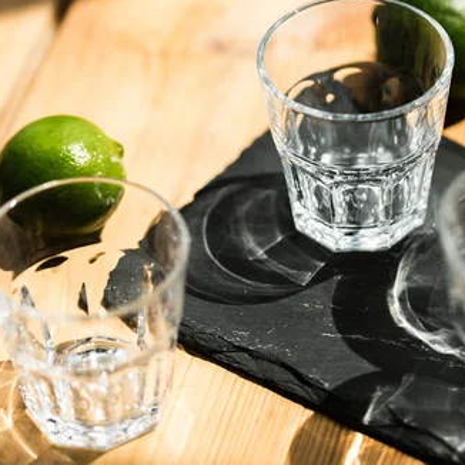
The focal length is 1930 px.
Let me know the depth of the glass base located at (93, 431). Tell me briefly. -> 73.6 cm.
